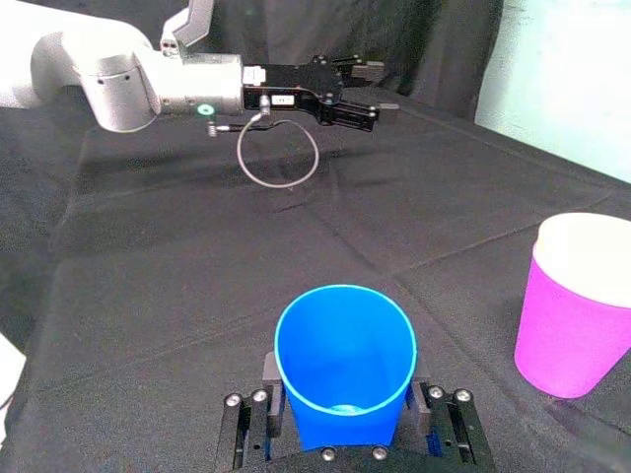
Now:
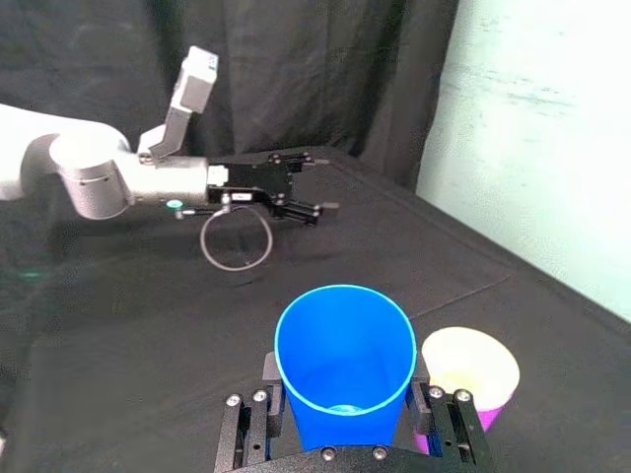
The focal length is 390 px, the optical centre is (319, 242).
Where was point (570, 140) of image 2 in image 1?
out of view
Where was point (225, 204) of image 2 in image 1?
[264, 106]
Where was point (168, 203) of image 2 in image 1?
[198, 108]
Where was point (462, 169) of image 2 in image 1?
[528, 105]
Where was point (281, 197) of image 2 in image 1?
[330, 97]
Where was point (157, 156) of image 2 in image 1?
[183, 44]
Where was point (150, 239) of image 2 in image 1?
[183, 171]
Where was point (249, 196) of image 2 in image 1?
[292, 99]
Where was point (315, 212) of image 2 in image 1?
[371, 113]
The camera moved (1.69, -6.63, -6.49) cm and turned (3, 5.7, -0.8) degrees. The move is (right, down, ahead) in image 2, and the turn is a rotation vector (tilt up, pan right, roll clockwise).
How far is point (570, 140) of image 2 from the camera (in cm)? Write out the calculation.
Same point in image 1: out of view, so can't triangulate
Estimated depth ≈ 71.3 cm
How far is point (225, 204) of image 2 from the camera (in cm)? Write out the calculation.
Same point in image 1: (264, 106)
Lens distortion: small
Without the rotation = (264, 106) rotated by (-3, -5.7, 0.8) degrees = (227, 125)
Disparity in y = 125 - 204 = -79 px
Pixels from centre = 125 - 242 = -117 px
Depth = (focal length · move down - pixels from centre · move ahead) / disparity = (390 · (-6.63) - (-117) · (-6.49)) / (-79) = (-2585.7 - 759.33) / (-79) = -3345.03 / (-79) = 42.3 cm
